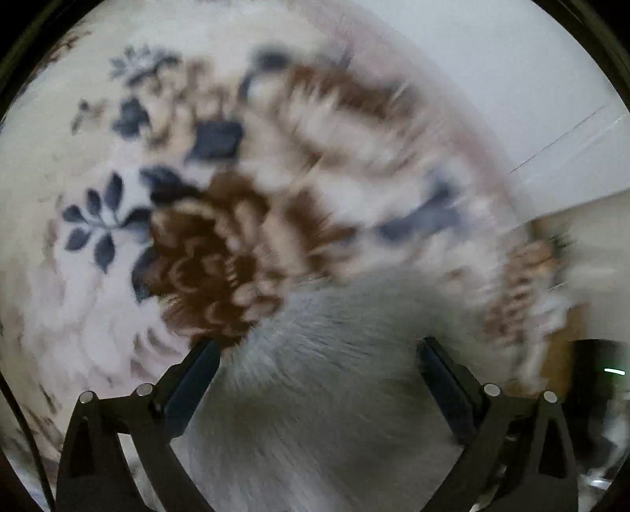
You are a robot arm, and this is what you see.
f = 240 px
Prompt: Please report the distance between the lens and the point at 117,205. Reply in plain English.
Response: The picture puts the point at 117,205 at a depth of 12.2cm.

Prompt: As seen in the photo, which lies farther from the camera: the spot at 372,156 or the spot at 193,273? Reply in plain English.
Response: Of the spot at 372,156 and the spot at 193,273, the camera is farther from the spot at 372,156.

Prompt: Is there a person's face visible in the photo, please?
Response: No, there isn't.

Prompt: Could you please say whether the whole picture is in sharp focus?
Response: Not entirely; parts are blurry.

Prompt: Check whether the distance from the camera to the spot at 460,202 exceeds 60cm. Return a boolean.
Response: false

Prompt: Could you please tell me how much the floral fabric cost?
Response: Can't tell from the photo.

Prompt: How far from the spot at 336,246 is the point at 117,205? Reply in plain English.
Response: Measured point to point, the point at 117,205 and the spot at 336,246 are 16.8cm apart.

